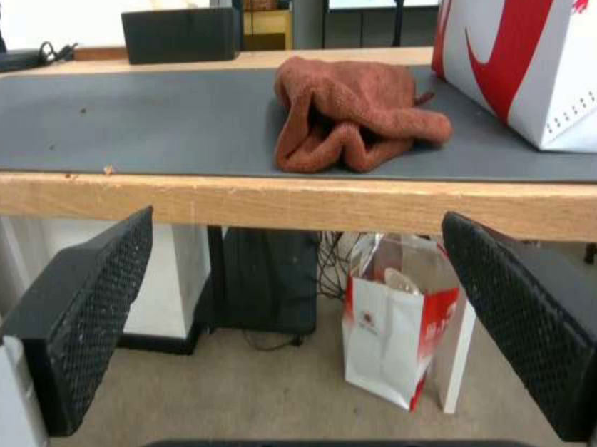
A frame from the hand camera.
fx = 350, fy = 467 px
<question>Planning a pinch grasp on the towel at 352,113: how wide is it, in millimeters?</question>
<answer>Somewhere near 76mm.</answer>
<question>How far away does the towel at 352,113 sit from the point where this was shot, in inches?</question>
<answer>The towel at 352,113 sits about 8.4in away.</answer>
